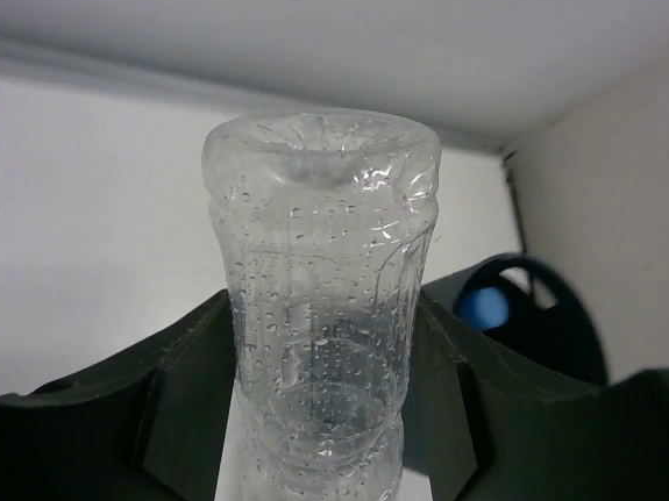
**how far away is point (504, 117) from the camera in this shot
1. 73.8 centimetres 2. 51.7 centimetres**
1

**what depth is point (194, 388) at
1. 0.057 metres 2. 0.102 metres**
2

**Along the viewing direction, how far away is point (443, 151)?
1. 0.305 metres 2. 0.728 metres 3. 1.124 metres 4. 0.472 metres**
2

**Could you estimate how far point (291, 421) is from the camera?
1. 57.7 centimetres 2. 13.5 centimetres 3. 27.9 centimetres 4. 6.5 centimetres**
2

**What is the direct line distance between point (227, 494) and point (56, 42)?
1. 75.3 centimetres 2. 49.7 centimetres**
2

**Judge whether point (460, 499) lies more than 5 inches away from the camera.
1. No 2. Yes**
1

